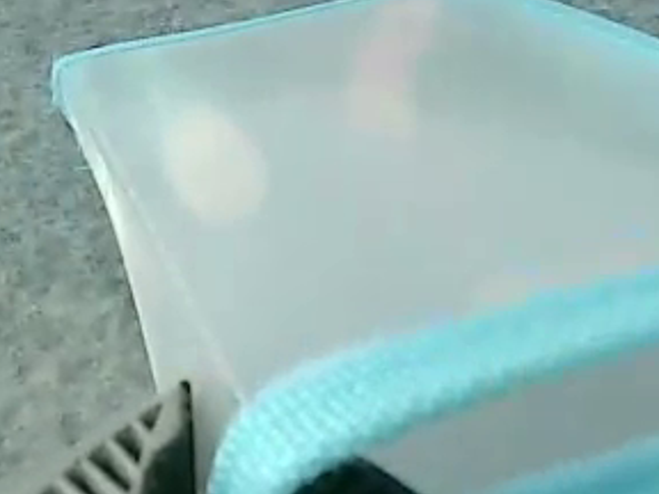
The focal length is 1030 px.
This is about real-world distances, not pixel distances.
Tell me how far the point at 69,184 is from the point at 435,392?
167mm

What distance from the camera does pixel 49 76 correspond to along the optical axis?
11.00 inches

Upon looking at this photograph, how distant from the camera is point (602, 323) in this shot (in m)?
0.113

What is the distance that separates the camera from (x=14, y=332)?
231 mm

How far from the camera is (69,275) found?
0.238 meters

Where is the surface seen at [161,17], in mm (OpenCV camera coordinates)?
(-48, -65, 291)

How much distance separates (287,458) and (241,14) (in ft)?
0.664

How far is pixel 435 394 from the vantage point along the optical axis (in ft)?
0.358

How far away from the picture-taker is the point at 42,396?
219 mm

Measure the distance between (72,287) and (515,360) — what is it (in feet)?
0.486

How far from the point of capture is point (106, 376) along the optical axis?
0.220m

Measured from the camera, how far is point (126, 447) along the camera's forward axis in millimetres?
118

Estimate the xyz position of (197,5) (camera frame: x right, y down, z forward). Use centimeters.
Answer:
(-3.8, -6.9, 29.3)

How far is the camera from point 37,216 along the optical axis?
0.819 ft

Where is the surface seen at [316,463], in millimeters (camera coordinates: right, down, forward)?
(-1, 23, 108)
